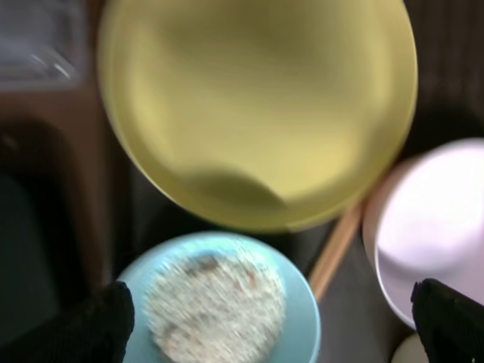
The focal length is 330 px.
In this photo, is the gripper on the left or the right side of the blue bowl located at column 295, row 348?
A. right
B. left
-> B
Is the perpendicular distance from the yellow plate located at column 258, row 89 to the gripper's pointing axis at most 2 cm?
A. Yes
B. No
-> B
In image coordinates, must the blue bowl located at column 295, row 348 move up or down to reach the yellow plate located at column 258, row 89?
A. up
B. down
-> A
